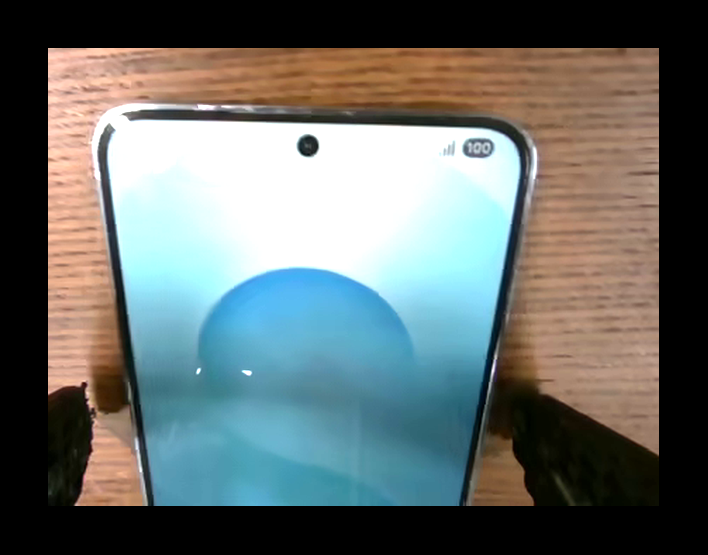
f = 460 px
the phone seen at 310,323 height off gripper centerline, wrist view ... up 21 mm
